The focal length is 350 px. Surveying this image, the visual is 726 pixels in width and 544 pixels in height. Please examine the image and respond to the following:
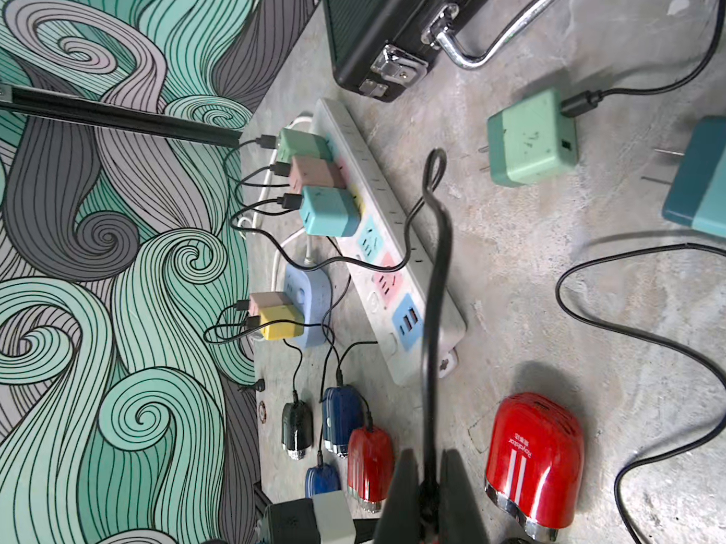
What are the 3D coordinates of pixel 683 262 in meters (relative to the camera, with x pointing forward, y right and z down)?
(0.145, 0.154, -0.004)

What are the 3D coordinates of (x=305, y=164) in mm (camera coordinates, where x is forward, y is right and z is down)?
(354, -52, -97)

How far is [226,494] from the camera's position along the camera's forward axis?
787 mm

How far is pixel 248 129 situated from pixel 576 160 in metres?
0.700

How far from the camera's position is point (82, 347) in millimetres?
714

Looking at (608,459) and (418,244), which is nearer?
(608,459)

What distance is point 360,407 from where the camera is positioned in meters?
0.404

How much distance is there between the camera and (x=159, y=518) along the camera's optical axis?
736 mm

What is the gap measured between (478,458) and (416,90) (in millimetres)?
291

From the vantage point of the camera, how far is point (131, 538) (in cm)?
71.6

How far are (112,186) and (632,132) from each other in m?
0.851

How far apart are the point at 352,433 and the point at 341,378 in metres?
0.066

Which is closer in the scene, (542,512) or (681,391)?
(681,391)

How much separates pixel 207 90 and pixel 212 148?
14.9 cm

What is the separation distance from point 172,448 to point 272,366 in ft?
0.887

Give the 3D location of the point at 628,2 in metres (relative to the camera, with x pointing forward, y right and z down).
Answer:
(0.163, 0.140, -0.133)

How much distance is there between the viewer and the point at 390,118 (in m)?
0.344

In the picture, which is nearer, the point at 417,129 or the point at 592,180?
the point at 592,180

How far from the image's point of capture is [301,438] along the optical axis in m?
0.514

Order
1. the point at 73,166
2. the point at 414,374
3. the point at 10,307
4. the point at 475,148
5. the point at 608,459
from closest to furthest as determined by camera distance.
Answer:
the point at 608,459 → the point at 475,148 → the point at 414,374 → the point at 10,307 → the point at 73,166

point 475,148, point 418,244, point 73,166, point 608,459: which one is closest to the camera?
point 608,459

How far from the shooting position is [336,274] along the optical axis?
44.8cm

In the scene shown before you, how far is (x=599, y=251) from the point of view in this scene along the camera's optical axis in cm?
17.8
